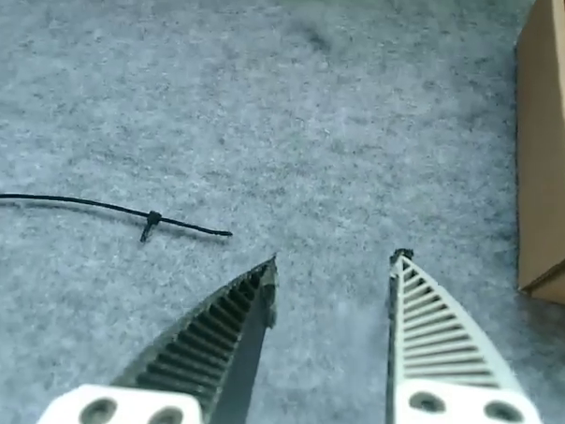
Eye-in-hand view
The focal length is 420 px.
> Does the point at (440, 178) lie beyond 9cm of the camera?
Yes
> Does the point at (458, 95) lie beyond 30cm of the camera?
No
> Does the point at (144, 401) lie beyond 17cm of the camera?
No
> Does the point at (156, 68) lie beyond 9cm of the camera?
Yes
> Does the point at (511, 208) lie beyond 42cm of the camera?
No
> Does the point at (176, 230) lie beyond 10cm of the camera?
Yes
